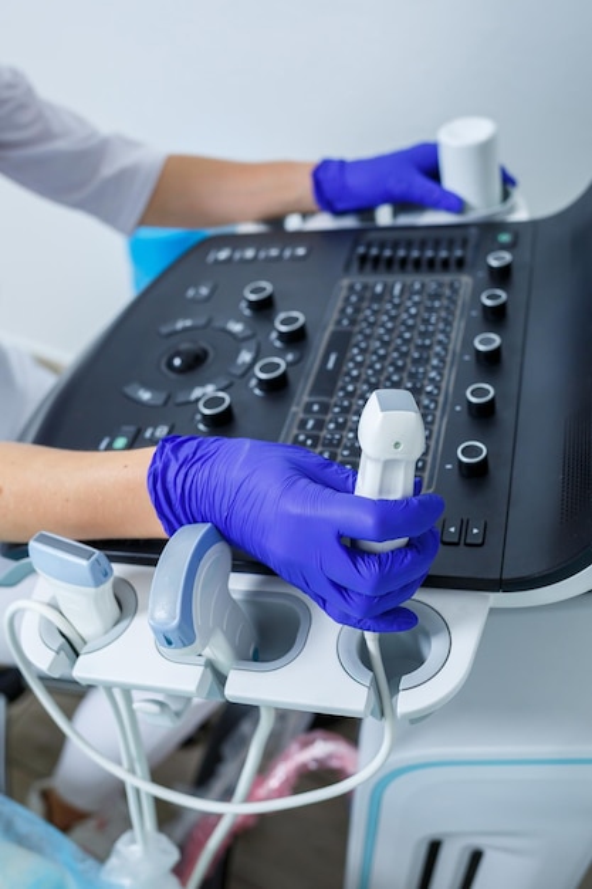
- The blue latex glove at (301, 521) closer than the blue plastic object at (158, 252)?
- yes
- For this image, is the probe holder cradle at (277, 659) less than 47 cm away from the camera?
- no
- How far away from the viewer does the pink object on floor at (276, 787) sit?
- Close to 132.2 cm.
- in the picture how much farther away the spot at (277, 121) is than the black keyboard key at (331, 365)
- By about 47.6 cm.
